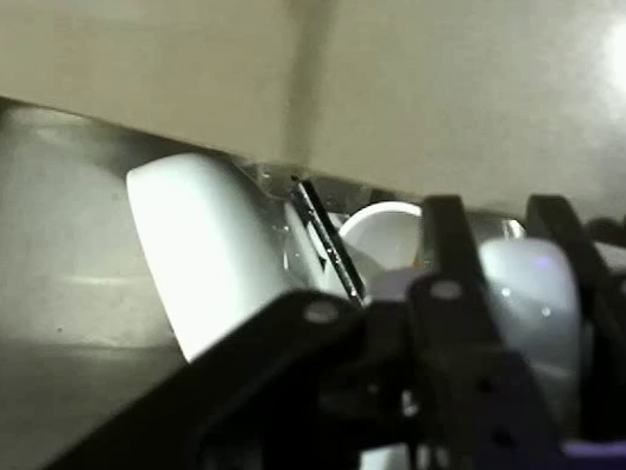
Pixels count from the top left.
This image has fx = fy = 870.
<question>what depth is point x=76, y=237 at
Report lengths in cm. Just the number.</question>
<answer>47.2</answer>
<question>What's the camera's distance to point x=140, y=50, in cm? Just the number.</question>
<answer>29.6</answer>
<question>Verify: point x=0, y=39 has smaller depth from the camera than point x=411, y=187.</question>
<answer>nope</answer>
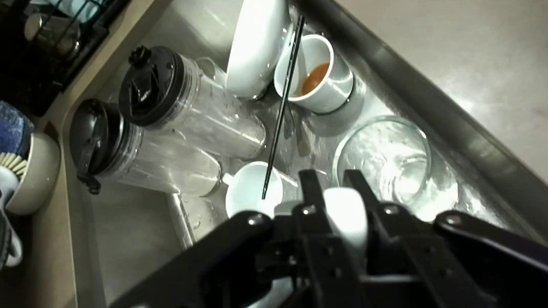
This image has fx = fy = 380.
<question>what depth is point x=98, y=280 at
Report lengths in cm. Just the number.</question>
<answer>42.5</answer>
<question>What's the camera's distance to point x=102, y=92, in cm? Just the number.</question>
<answer>56.8</answer>
<question>Verify: point x=328, y=241 has smaller depth from the camera than point x=465, y=57.</question>
<answer>yep</answer>
